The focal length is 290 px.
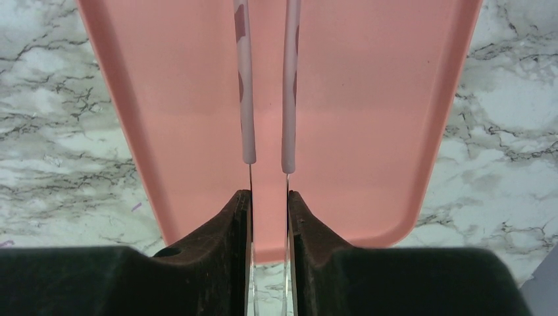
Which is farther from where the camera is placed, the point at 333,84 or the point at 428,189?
the point at 428,189

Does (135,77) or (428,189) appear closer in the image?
(135,77)

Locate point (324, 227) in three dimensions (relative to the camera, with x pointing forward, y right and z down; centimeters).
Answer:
(9.4, 1.4, 2.2)

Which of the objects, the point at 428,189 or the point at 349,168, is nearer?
the point at 349,168

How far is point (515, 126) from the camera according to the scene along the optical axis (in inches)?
9.11

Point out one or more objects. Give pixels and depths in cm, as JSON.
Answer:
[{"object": "pink tray", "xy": [368, 99], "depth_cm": 20.0}]

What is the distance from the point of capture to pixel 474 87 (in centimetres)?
20.8

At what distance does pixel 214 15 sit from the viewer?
6.38 inches

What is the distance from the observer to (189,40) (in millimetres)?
167

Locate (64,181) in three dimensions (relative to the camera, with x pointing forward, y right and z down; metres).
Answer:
(0.212, -0.162, 0.016)

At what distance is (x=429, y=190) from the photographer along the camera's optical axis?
0.258m

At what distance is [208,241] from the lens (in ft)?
0.266

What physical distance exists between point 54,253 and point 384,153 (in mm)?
222

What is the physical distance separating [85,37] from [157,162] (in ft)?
0.288

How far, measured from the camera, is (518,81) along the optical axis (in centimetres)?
20.9

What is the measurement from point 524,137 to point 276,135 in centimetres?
21.1

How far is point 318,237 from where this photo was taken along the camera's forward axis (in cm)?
8.3

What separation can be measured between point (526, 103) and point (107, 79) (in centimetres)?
29.7
